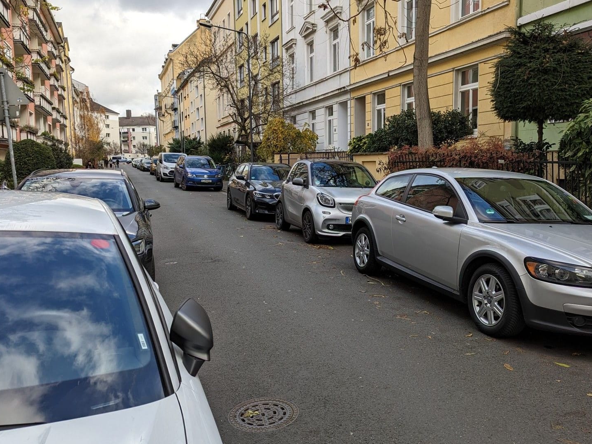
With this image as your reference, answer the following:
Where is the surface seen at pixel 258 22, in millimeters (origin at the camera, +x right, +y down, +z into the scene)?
(-2695, -14314, 38894)

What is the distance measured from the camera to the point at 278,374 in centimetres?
438

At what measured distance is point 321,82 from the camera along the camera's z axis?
2815 cm

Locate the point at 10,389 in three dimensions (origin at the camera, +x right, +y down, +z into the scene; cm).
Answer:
(-96, 56, 182)

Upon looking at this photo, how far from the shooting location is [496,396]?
12.9 feet

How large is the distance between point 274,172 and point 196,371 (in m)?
13.7

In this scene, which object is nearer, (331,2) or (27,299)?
(27,299)

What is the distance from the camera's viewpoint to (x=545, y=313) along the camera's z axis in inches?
184

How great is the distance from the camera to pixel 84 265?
2.32 meters

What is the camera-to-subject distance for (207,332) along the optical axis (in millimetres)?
2360

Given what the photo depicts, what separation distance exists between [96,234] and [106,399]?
2.96ft

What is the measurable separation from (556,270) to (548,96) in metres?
7.76

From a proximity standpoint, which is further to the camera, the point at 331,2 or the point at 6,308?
the point at 331,2

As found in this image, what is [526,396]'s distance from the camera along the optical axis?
3942 millimetres

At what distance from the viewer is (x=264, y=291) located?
7.01 meters

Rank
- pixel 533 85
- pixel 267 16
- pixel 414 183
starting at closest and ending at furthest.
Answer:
pixel 414 183 → pixel 533 85 → pixel 267 16

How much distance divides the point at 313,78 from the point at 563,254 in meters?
26.3

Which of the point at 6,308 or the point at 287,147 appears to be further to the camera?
the point at 287,147

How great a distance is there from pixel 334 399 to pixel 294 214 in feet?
26.5

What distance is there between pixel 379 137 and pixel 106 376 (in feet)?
56.9

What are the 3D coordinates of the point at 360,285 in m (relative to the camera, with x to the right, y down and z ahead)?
(0.88, 0.86, 7.37)

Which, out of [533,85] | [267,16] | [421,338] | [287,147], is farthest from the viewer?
[267,16]

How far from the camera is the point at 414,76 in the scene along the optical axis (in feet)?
39.5
